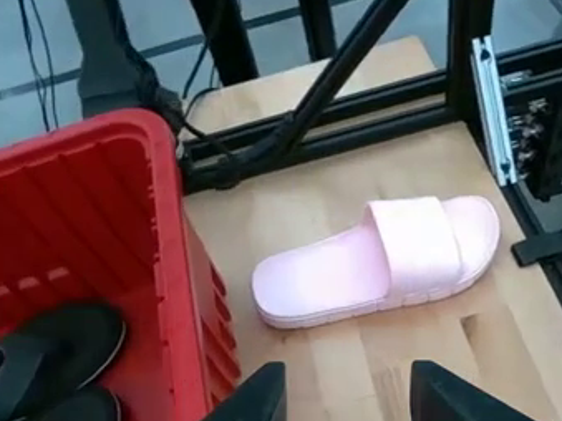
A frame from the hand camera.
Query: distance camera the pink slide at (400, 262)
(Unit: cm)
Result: 48.6 centimetres
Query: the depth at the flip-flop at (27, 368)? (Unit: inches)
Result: 19.3 inches
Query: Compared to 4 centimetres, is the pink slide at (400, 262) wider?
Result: Yes
